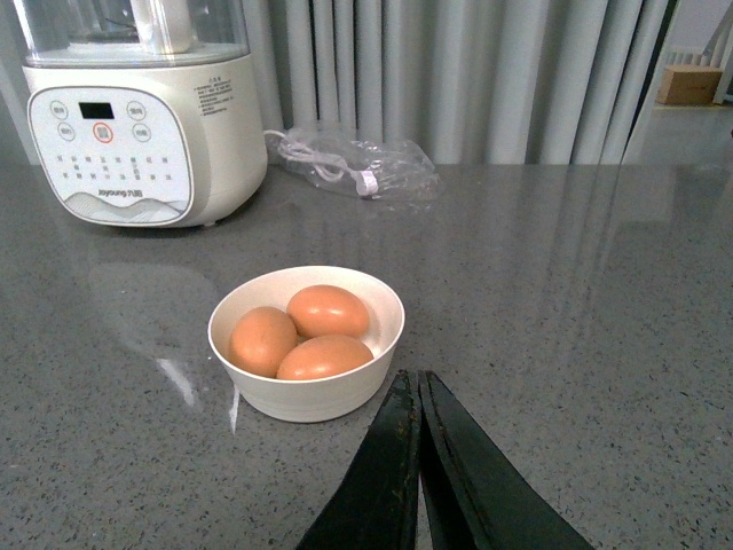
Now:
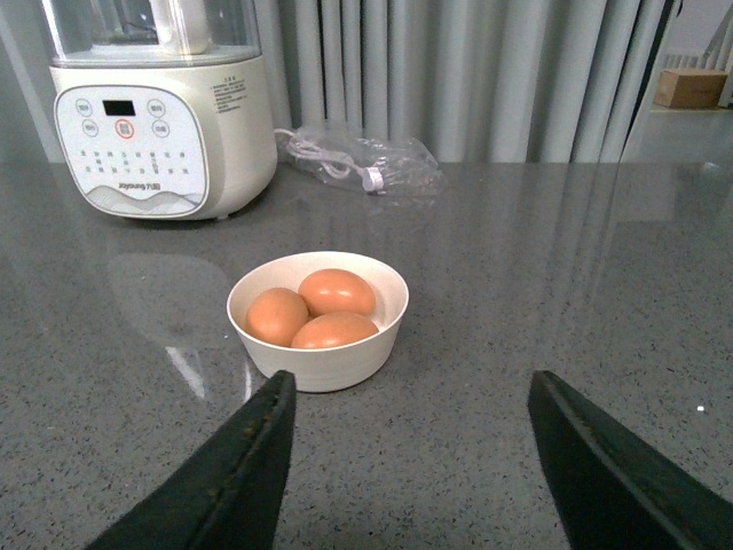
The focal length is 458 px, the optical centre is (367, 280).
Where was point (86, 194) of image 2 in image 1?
[64, 201]
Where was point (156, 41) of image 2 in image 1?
[137, 39]
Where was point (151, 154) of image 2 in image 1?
[132, 159]
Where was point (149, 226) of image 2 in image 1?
[132, 234]
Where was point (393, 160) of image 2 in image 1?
[388, 163]
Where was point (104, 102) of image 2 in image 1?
[80, 104]
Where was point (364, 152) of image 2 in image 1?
[358, 155]
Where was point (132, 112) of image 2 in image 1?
[110, 115]
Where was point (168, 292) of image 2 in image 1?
[150, 308]
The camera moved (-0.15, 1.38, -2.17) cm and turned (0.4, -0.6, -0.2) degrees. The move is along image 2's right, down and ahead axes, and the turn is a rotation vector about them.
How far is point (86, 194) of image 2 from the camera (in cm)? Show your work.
Same point in image 1: (64, 201)
Lens distortion: small
Without the rotation = (64, 201) rotated by (-0.4, 0.6, 0.2) degrees = (71, 204)
Shift in x = 71 − 86 = -15 px
Pixels from centre = 71 − 367 = -296 px
Depth = (focal length × move right − pixels from centre × move ahead) ÷ shift = (458 × (-0.15) − (-296) × (-2.17)) ÷ (-15) = (-68.7 − 642.32) ÷ (-15) = -711.02 ÷ (-15) = 47.4 cm
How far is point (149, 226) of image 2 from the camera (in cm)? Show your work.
Same point in image 1: (132, 234)
Lens distortion: small
Without the rotation = (132, 234) rotated by (-0.4, 0.6, 0.2) degrees = (138, 237)
Shift in x = 138 − 149 = -11 px
Pixels from centre = 138 − 367 = -229 px
Depth = (focal length × move right − pixels from centre × move ahead) ÷ shift = (458 × (-0.15) − (-229) × (-2.17)) ÷ (-11) = (-68.7 − 496.93) ÷ (-11) = -565.63 ÷ (-11) = 51.4 cm
